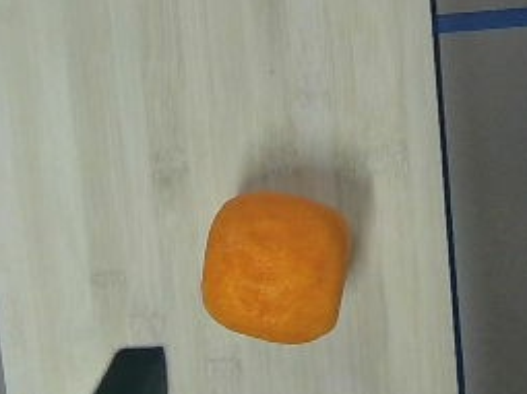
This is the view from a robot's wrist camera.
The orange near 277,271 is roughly 6cm across.
